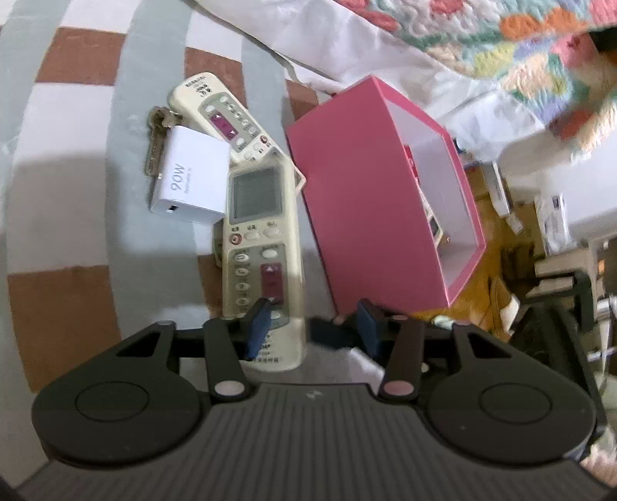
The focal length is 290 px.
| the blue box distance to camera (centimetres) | blue box not found |
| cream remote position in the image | (262, 239) |
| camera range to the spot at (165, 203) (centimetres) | 16 |
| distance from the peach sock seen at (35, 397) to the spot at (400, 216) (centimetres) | not in view |
